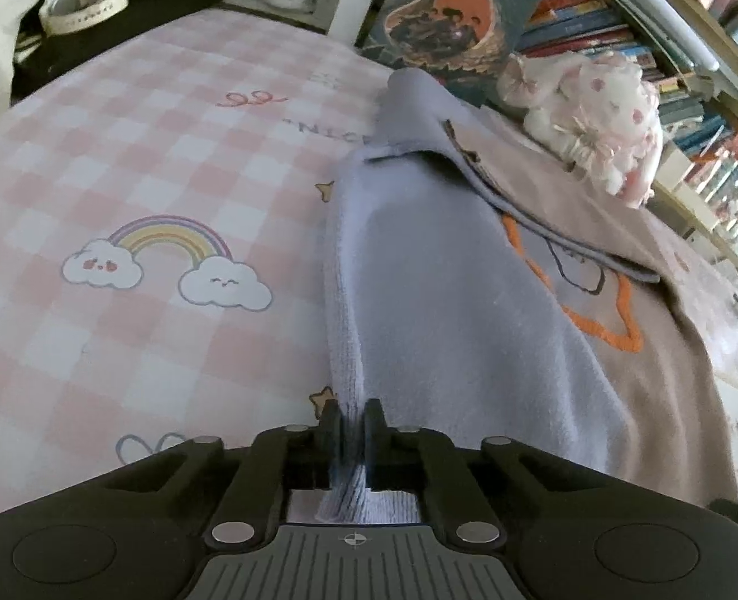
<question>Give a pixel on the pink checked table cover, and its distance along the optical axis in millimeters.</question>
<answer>x=76, y=175, 192 mm</answer>
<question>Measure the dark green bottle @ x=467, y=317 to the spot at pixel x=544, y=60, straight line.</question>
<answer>This image doesn't seem to have a dark green bottle in it.</answer>
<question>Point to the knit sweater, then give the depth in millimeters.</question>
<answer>x=466, y=315, 205 mm</answer>
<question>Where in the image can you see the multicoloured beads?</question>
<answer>I don't see the multicoloured beads anywhere in the frame.</answer>
